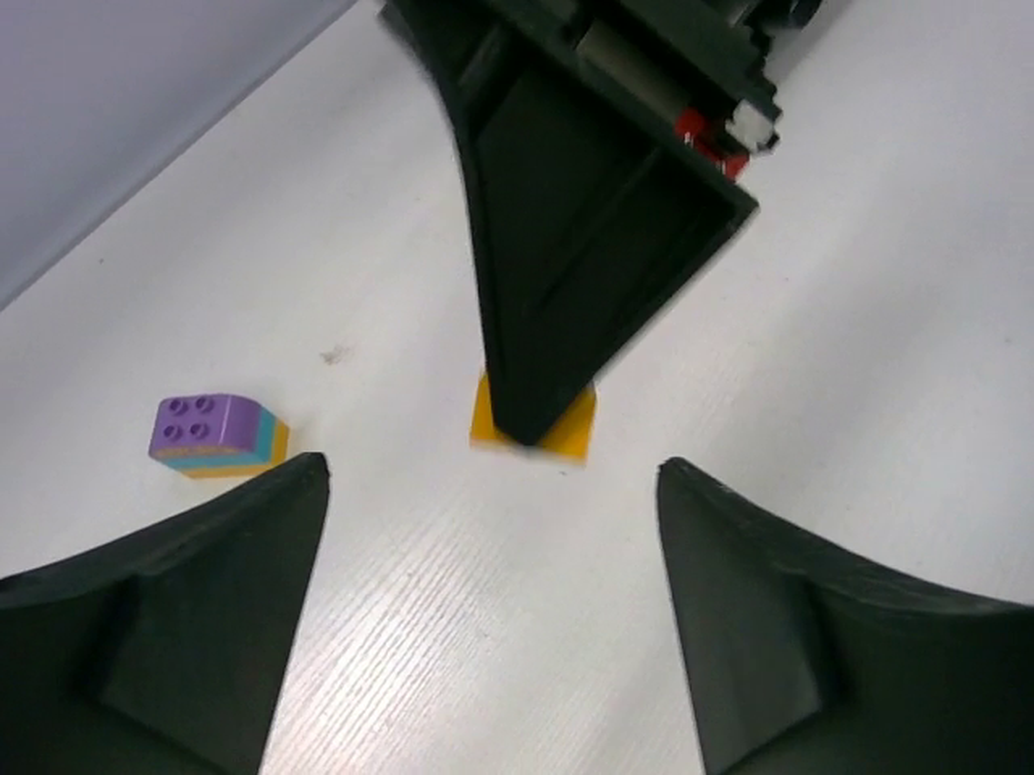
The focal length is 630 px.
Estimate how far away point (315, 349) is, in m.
0.435
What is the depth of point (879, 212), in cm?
42.1
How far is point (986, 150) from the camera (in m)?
0.430
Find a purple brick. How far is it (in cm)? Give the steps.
Pixel: (196, 427)
Edge pixels: (153, 429), (260, 419)
Apparent span = √((260 − 153)² + (429 − 419)²) = 107 px
Real span ≈ 5.9 cm
Distance from the camera = focal length × real span ÷ apparent span = 630 × 5.9 ÷ 107 = 34.7 cm
